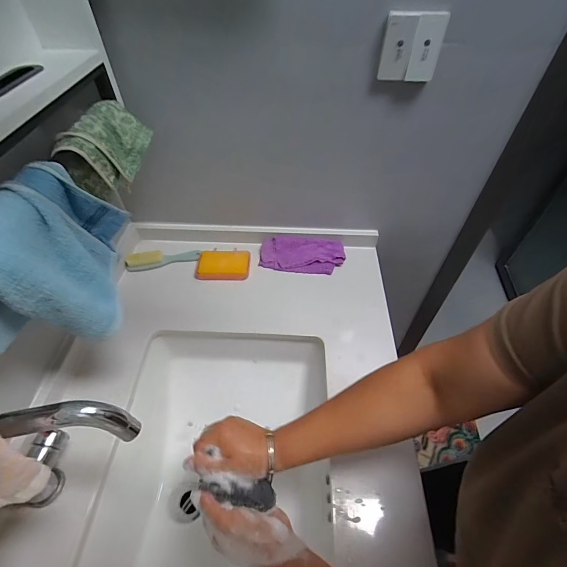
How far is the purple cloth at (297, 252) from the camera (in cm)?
75.7
